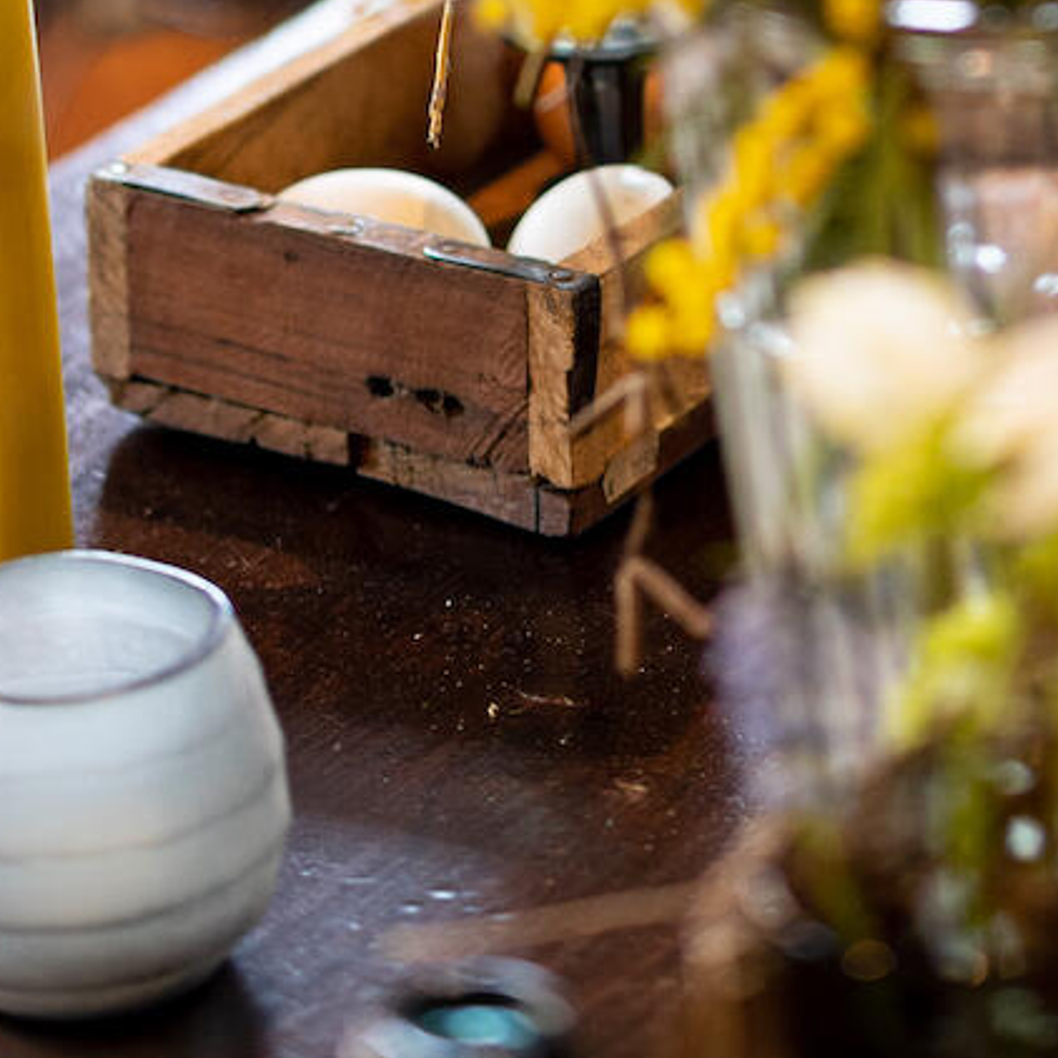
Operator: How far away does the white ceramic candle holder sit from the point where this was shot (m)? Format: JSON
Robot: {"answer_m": 1.30}
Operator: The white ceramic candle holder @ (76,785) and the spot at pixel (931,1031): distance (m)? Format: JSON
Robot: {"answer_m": 0.25}
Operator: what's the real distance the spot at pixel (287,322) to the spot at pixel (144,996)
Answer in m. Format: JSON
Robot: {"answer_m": 0.21}
